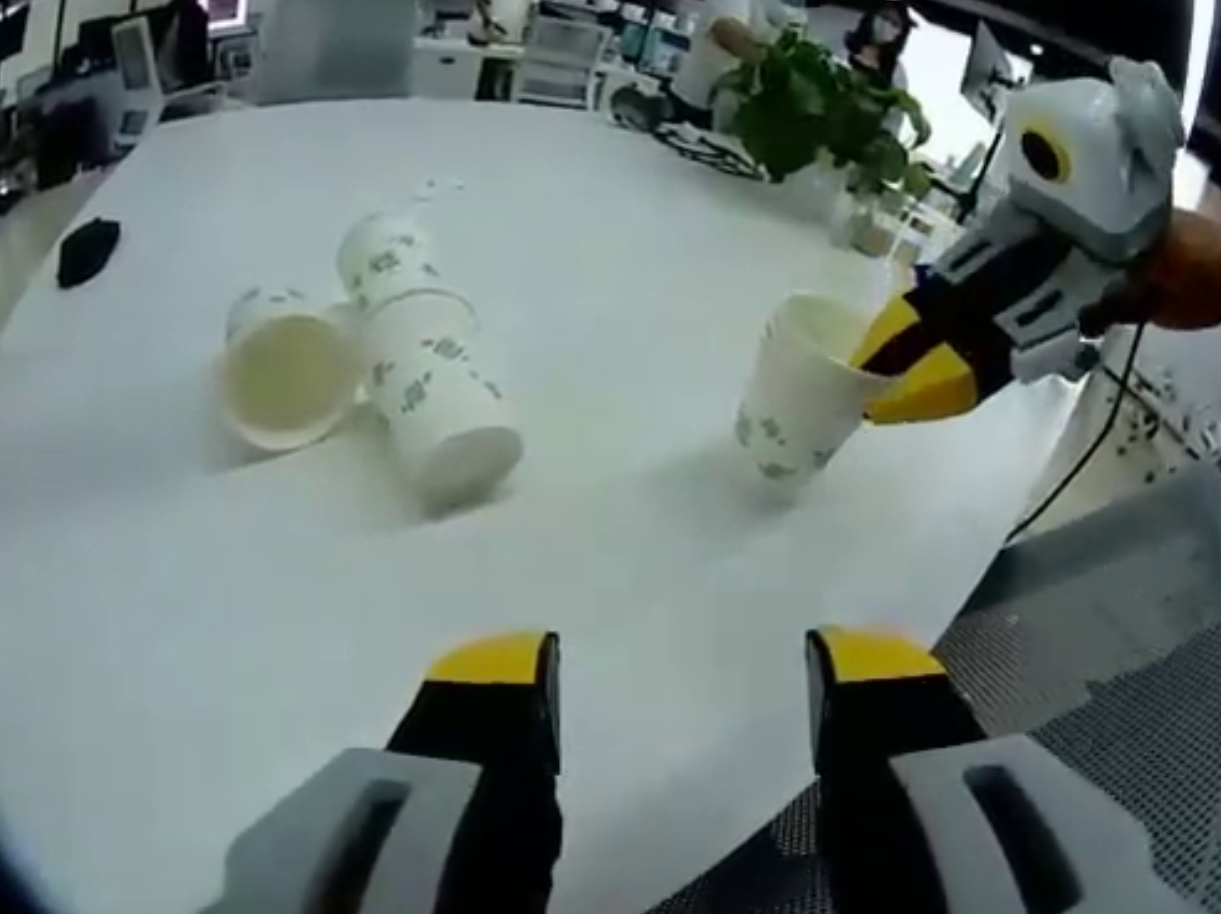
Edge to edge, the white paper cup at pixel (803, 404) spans six centimetres.
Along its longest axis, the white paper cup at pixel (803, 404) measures ten centimetres.
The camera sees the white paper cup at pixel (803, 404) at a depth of twenty-five centimetres.
